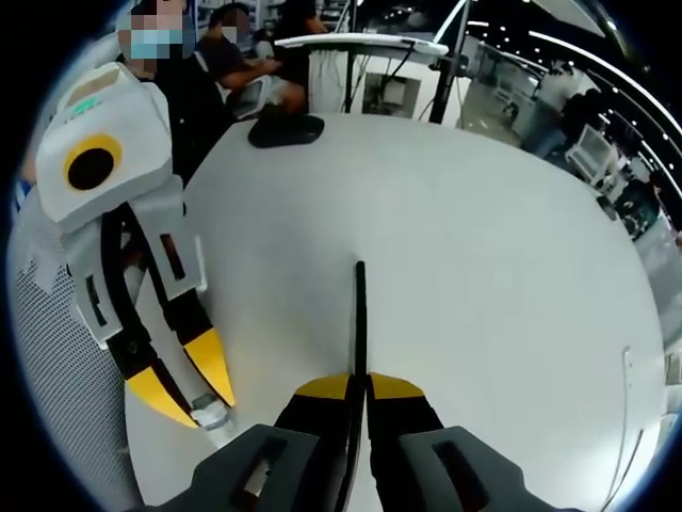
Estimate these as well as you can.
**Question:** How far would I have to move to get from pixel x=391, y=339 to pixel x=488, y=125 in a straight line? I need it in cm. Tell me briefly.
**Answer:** roughly 362.1 cm

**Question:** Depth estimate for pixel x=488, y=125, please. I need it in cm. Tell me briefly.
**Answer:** Its depth is about 236.0 cm.

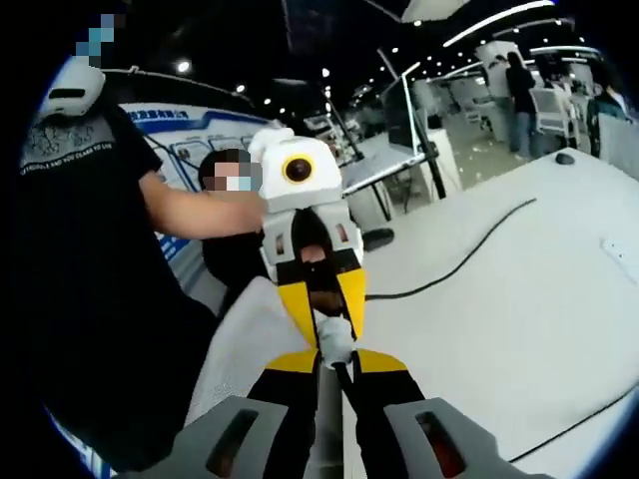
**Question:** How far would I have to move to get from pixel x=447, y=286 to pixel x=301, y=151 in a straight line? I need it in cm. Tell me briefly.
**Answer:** roughly 32.3 cm

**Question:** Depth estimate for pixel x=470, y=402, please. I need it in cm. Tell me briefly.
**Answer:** Its depth is about 15.7 cm.

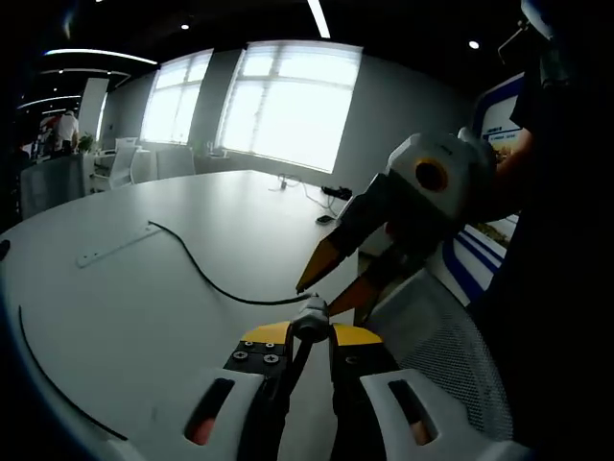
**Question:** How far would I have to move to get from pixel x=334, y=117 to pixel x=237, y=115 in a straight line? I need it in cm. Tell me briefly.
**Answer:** roughly 146.0 cm

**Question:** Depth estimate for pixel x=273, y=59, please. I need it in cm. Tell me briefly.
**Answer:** Its depth is about 213.2 cm.

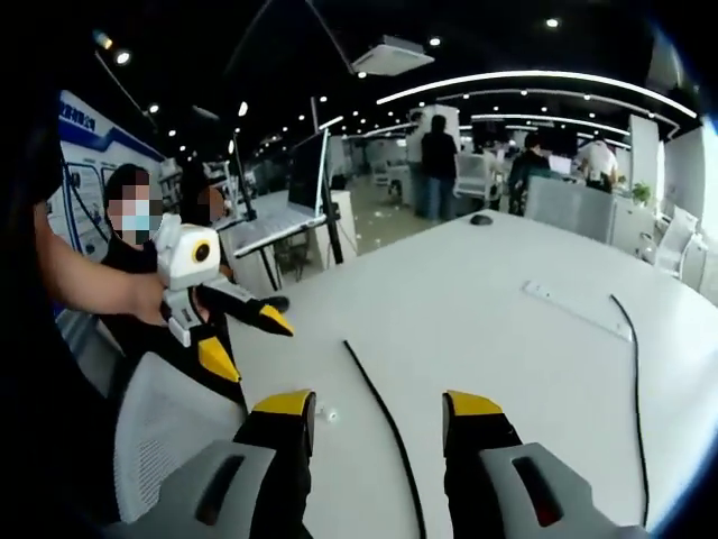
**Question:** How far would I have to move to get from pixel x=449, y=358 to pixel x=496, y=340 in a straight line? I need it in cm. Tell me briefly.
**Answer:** roughly 9.4 cm

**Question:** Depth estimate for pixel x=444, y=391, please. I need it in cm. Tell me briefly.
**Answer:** Its depth is about 29.4 cm.

